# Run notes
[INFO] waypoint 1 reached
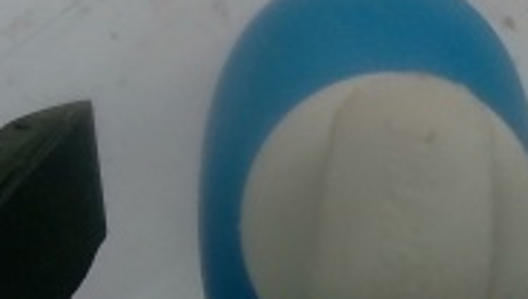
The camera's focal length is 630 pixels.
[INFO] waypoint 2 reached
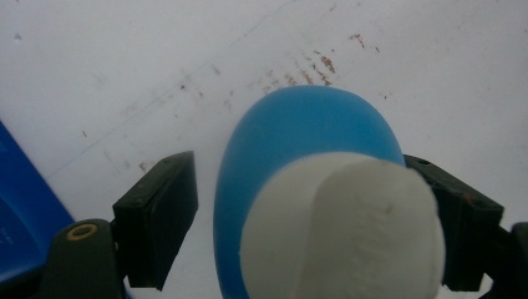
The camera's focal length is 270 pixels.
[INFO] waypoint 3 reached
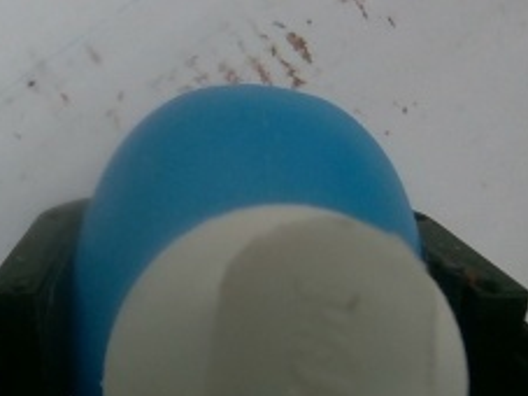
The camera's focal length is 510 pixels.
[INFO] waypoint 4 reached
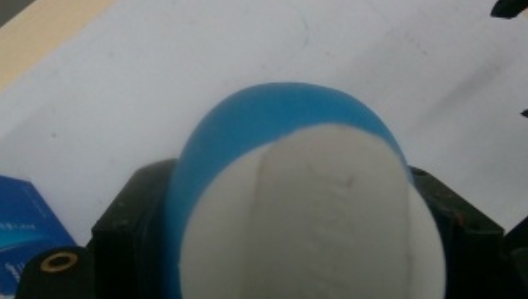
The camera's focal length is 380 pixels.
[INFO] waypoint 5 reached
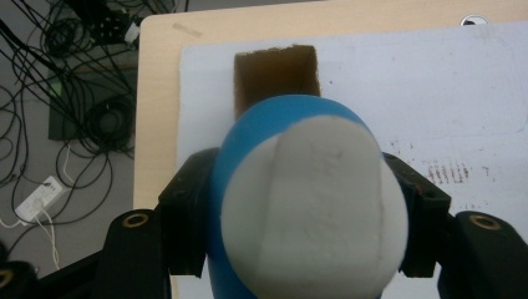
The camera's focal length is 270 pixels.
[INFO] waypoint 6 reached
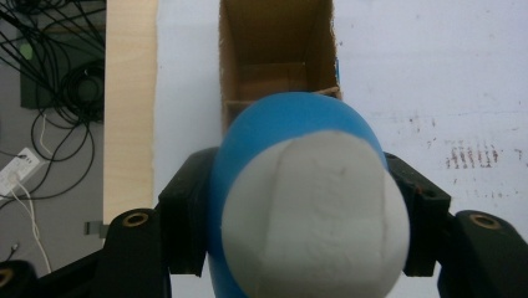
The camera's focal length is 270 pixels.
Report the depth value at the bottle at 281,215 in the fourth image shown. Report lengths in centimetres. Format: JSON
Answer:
{"estimate_cm": 5.8}
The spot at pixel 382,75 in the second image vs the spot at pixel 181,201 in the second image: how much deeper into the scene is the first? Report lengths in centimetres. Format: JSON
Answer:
{"estimate_cm": 13.9}
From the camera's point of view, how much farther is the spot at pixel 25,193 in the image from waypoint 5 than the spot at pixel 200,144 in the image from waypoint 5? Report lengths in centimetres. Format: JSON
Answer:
{"estimate_cm": 70.4}
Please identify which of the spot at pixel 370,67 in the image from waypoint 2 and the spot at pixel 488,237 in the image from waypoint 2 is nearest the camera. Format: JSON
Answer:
{"estimate": "spot at pixel 488,237 in the image from waypoint 2"}
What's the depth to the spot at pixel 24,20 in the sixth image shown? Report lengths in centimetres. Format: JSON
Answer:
{"estimate_cm": 110.1}
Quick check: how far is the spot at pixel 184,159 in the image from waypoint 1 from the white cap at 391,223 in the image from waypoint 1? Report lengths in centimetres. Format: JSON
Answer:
{"estimate_cm": 20.5}
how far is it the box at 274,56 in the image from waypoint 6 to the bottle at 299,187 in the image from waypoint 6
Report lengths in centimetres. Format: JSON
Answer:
{"estimate_cm": 34.0}
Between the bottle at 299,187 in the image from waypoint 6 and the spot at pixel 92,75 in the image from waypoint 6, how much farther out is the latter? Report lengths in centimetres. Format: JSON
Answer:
{"estimate_cm": 99.9}
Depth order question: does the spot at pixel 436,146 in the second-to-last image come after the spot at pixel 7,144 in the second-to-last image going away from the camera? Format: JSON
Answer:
{"estimate": false}
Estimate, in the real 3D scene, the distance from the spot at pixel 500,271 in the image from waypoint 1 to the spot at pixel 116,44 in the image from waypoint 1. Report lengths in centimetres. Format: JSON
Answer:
{"estimate_cm": 22.0}
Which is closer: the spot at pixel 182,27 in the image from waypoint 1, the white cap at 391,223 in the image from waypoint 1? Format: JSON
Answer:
{"estimate": "white cap at 391,223 in the image from waypoint 1"}
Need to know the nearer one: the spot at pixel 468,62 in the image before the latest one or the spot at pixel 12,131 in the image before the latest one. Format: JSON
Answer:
{"estimate": "spot at pixel 468,62 in the image before the latest one"}
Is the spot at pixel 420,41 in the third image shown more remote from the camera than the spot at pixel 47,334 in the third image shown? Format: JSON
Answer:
{"estimate": true}
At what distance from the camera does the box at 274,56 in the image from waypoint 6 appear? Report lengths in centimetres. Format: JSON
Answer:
{"estimate_cm": 37.0}
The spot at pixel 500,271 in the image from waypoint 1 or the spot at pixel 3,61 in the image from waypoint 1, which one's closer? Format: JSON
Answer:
{"estimate": "spot at pixel 500,271 in the image from waypoint 1"}
